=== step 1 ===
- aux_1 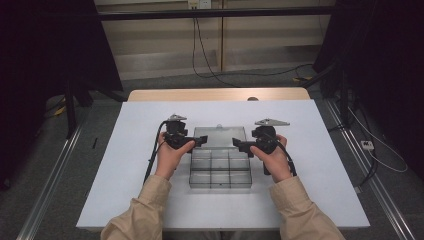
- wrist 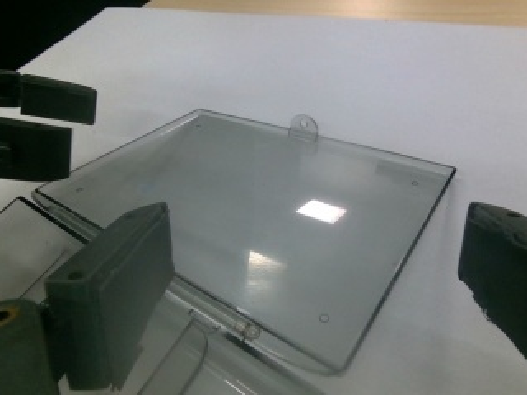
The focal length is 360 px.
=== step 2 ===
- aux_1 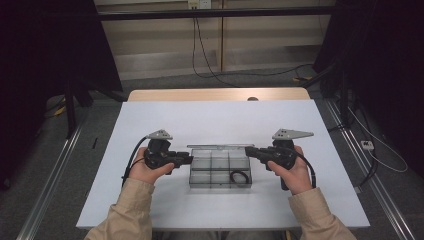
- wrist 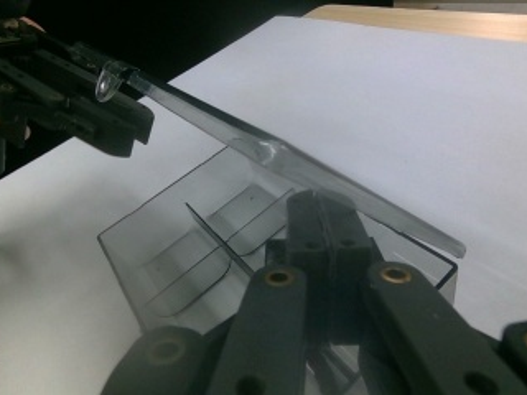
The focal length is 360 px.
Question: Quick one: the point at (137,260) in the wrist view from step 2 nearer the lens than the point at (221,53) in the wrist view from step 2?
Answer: Yes

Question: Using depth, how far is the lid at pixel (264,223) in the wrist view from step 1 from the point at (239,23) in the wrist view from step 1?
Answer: Approx. 24.6 cm

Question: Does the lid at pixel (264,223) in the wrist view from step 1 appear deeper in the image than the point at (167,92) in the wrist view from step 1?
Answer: No

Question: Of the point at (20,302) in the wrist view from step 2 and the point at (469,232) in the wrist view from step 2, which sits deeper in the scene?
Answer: The point at (20,302) in the wrist view from step 2

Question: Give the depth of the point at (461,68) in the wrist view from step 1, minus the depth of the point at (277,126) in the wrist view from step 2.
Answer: -13.0 cm

